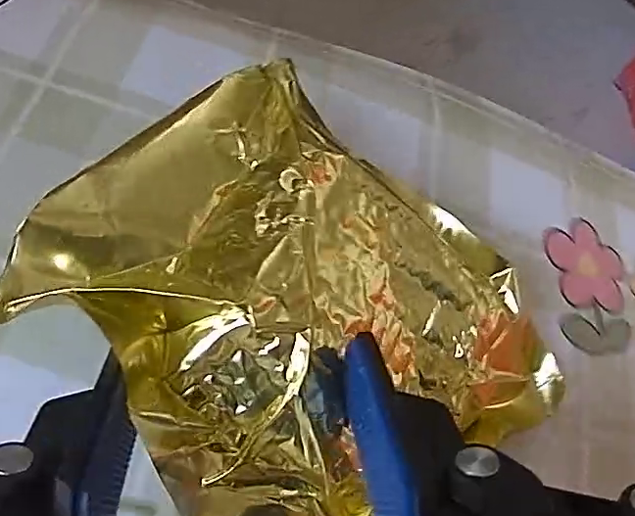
- Give me the depth of pixel (540, 228). Answer in inches. Answer in a sentence.
- It's roughly 8.8 inches from the lens.
- Tell which is farther away: pixel (209, 117) or the gold bag seen at (275, 286). Tell me briefly. Not visible? Then just say unknown.
- Looks like pixel (209, 117).
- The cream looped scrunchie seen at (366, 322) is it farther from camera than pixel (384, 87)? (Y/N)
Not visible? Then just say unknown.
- unknown
